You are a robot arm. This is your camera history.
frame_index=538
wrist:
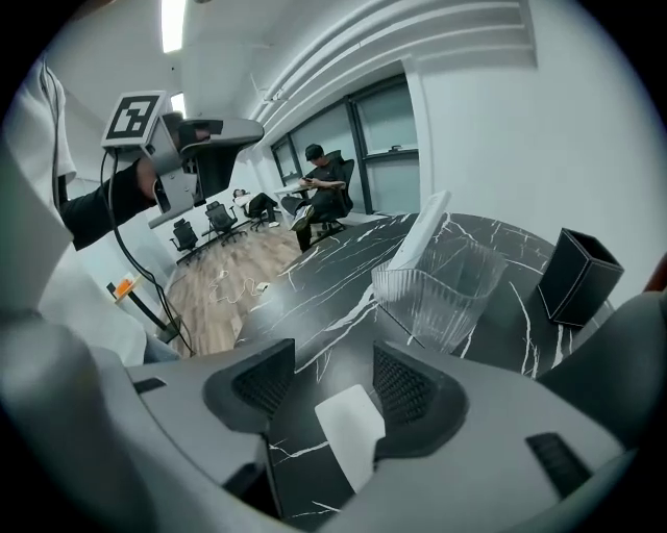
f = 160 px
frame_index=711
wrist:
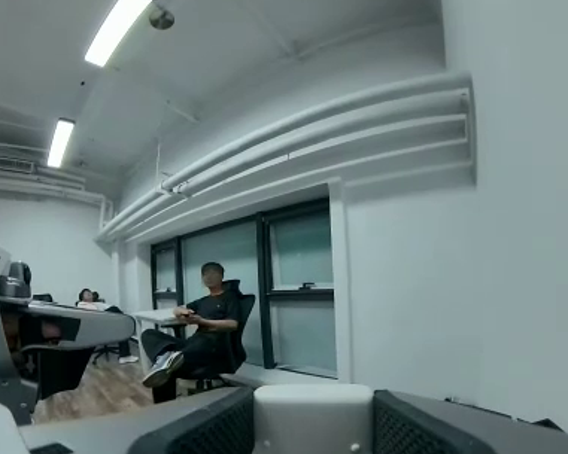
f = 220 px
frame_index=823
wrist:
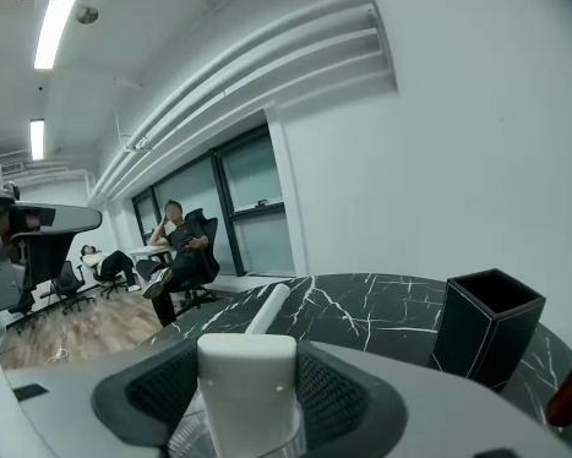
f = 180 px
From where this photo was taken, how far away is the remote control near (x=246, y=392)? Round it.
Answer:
7 cm.
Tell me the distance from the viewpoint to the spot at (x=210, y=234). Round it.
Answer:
177 cm.
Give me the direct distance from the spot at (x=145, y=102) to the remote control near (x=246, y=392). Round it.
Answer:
319 cm.
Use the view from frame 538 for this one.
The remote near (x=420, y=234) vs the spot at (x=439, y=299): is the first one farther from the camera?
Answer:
Yes.
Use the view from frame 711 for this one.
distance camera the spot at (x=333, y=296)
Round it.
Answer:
184 cm.
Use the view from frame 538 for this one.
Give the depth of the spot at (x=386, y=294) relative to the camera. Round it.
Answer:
21 cm.
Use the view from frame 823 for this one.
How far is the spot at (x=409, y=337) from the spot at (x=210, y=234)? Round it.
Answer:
181 cm.
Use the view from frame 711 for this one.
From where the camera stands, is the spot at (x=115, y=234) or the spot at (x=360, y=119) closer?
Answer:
The spot at (x=360, y=119).
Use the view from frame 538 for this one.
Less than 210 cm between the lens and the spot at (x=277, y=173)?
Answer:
No.
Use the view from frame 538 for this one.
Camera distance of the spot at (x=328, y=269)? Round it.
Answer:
36 cm.
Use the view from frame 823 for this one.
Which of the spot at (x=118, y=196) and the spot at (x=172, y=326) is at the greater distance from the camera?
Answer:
The spot at (x=118, y=196).
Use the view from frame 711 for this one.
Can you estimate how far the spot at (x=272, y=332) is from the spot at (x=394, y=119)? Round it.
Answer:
217 cm.
